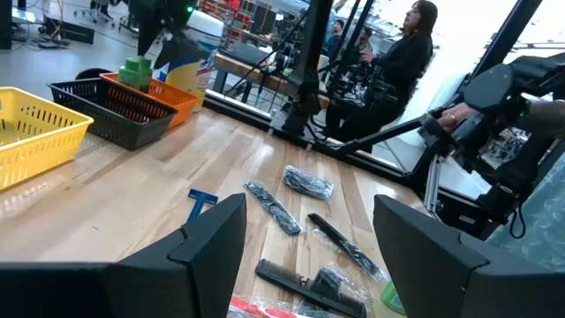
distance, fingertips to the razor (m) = 0.297
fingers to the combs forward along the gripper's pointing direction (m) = 0.292
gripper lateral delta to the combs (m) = left 0.025
